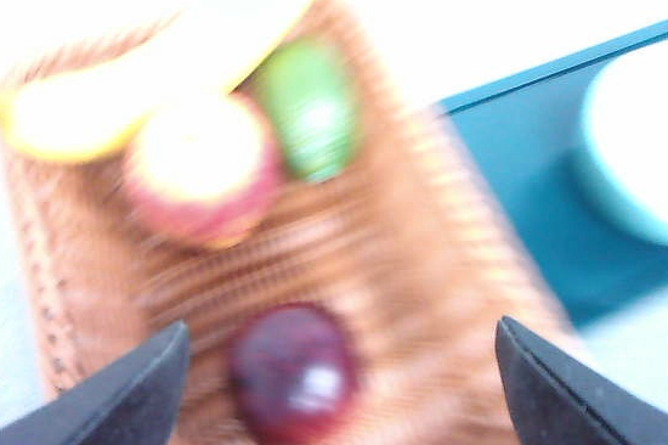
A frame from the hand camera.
Looking at the picture, what's the actual width of the red apple at (204,170)? Report lengths in m. No need to be exact. Format: JSON
Answer:
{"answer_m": 0.07}
What's the z-distance of the wicker basket at (403,244) from the camera? Report lengths in m. No need to be exact. Format: JSON
Answer:
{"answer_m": 0.29}
